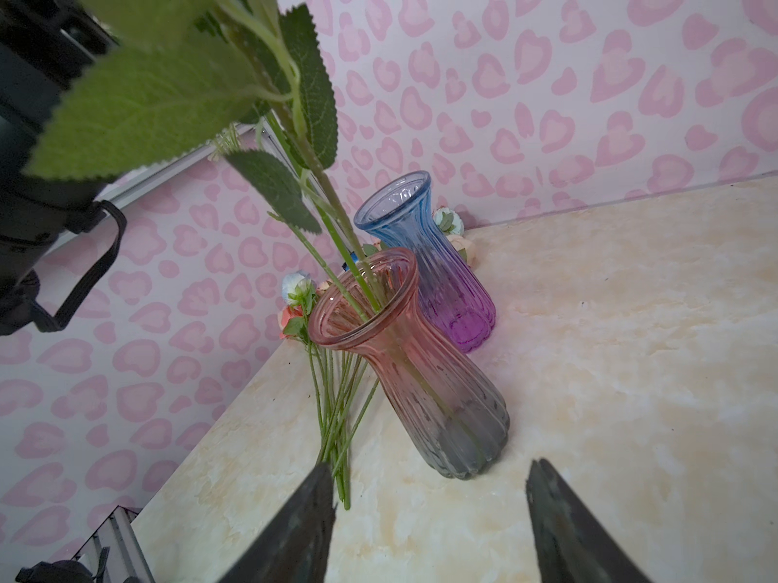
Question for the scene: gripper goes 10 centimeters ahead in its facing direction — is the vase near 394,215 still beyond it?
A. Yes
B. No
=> A
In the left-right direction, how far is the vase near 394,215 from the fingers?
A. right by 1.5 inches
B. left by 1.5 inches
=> B
